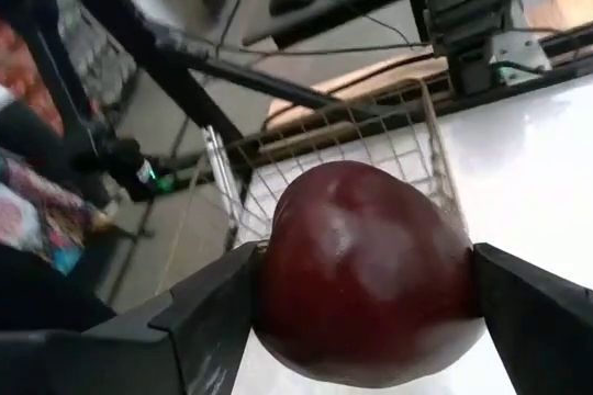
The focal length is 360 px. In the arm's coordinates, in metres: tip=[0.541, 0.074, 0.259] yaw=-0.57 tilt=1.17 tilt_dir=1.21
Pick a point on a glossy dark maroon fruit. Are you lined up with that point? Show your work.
Glossy dark maroon fruit: at (362, 272)
Where the gripper would land, going straight down: (363, 259)
Gap right in the image ≈ 0.006 m
Gap up in the image ≈ -0.016 m
Image right, in the arm's axes = (cos(yaw), sin(yaw)) = (cos(-0.57), sin(-0.57)) = (0.842, -0.540)
Image up, in the arm's axes = (-sin(yaw), cos(yaw)) = (0.540, 0.842)
Move = gap right * image right + gap up * image up = 0.006 * (0.842, -0.540) + (-0.016) * (0.540, 0.842) = (-0.004, -0.017) m
Target = tip + move = (0.541, 0.074) + (-0.004, -0.017) = (0.537, 0.057) m
Length of the move = sqrt((-0.004)^2 + (-0.017)^2) = 0.017 m
Lined up (within 0.02 m)? 0.017 < 0.02, so yes
